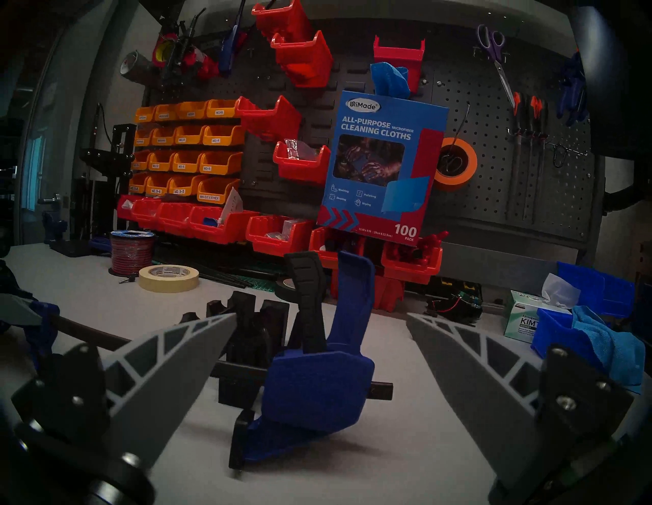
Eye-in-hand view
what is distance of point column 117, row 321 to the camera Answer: 30.6 centimetres
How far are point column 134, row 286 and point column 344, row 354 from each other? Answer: 45.8 centimetres
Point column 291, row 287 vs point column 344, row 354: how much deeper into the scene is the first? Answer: 34.1 centimetres
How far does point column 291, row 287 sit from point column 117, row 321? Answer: 30.1 centimetres
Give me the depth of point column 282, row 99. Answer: 50.3 centimetres
